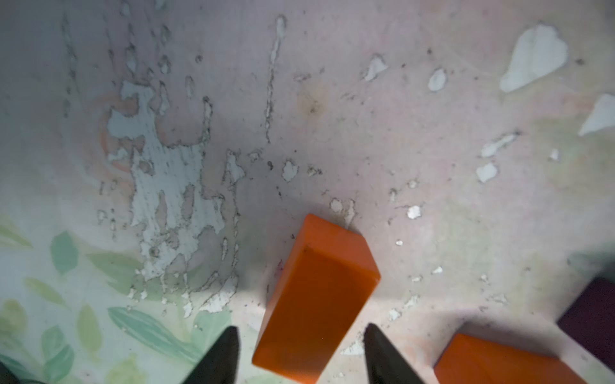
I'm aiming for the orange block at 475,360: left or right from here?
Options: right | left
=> right
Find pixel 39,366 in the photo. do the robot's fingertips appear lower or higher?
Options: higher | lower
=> higher
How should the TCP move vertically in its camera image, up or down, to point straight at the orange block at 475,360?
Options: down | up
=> down
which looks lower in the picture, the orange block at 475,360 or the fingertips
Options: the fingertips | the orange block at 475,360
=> the orange block at 475,360
